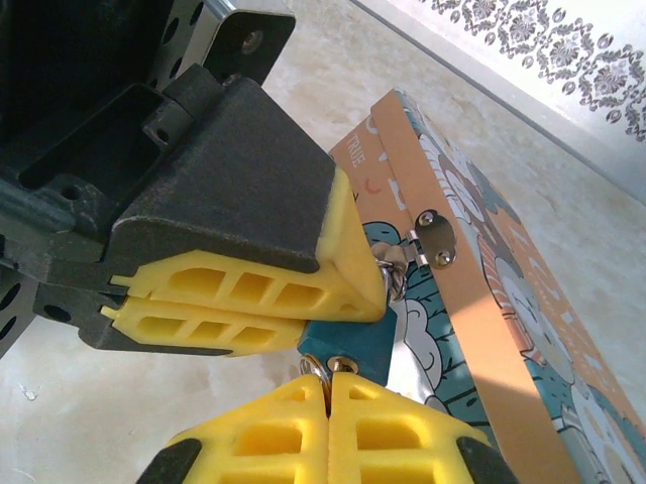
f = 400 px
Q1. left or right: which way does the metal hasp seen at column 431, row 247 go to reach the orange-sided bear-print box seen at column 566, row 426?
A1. Right

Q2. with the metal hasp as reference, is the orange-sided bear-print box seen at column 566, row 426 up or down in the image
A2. Down

